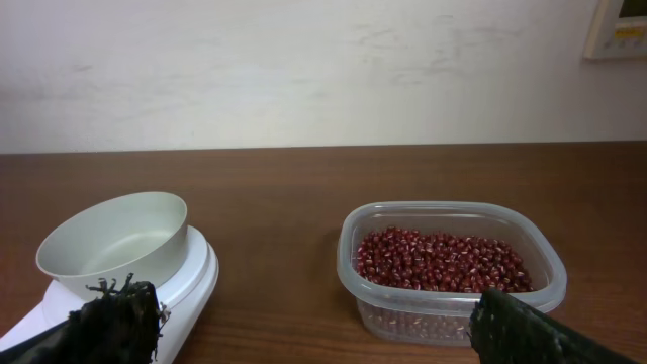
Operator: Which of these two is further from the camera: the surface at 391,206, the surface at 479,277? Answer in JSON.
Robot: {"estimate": "surface at 391,206"}
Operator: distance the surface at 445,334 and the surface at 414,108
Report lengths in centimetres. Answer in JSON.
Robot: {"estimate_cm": 42.2}
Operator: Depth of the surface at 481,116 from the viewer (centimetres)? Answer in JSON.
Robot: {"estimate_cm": 57.4}
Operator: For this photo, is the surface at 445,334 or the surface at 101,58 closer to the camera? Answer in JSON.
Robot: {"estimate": "surface at 445,334"}
